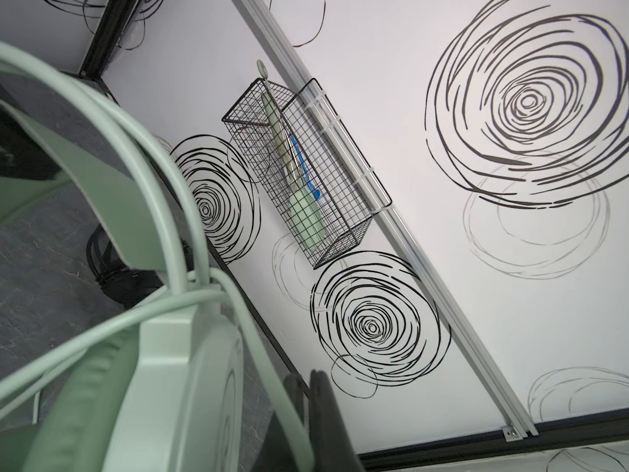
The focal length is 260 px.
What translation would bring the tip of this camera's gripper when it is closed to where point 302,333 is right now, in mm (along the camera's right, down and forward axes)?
(-27, 190, 601)

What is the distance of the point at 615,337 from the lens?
472 mm

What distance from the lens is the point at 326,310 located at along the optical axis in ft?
2.156

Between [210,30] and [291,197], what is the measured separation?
1.478 ft

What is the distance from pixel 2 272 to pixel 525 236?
81.2 centimetres

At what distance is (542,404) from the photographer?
1.783 feet

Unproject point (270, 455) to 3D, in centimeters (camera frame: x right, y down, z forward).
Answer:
(-1.0, 4.6, 5.9)

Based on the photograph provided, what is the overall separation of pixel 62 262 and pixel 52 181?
1.293ft

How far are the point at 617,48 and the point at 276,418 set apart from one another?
592mm

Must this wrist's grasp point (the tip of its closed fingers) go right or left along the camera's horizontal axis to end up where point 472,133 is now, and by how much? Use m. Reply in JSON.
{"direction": "right", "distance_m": 0.271}

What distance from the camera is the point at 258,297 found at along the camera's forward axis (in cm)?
71.0

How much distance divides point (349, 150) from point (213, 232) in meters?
0.422

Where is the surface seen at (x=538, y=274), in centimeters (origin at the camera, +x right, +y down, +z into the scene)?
(39.5, 6.3, 48.3)

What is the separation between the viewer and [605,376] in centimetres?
49.3

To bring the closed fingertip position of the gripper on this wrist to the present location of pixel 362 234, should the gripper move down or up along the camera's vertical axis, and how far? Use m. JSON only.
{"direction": "up", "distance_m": 0.053}

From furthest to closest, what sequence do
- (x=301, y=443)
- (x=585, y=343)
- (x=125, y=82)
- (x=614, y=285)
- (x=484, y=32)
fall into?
(x=125, y=82)
(x=585, y=343)
(x=614, y=285)
(x=484, y=32)
(x=301, y=443)

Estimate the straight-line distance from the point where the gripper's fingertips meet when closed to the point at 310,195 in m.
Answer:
0.353

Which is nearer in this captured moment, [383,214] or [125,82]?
[383,214]

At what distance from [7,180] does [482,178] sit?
56.5 cm

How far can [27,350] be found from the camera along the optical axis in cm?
33.5

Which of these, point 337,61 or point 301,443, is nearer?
point 301,443

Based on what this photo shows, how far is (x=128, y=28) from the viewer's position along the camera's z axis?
629mm

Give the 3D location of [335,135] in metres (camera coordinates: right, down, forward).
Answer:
(0.039, -0.177, 0.500)

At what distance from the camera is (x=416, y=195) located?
0.513 m

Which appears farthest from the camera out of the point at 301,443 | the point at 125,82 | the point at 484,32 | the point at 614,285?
the point at 125,82

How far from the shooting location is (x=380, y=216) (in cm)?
51.4

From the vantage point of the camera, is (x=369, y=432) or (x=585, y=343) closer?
(x=585, y=343)
